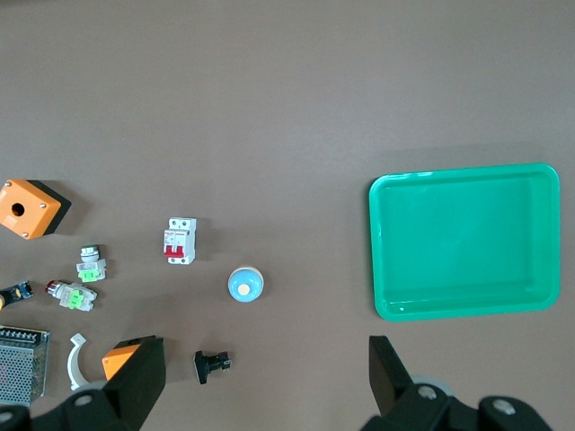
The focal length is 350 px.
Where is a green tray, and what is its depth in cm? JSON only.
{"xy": [463, 243], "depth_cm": 63.6}
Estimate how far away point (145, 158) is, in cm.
62.0
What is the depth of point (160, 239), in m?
0.636
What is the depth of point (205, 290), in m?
0.646
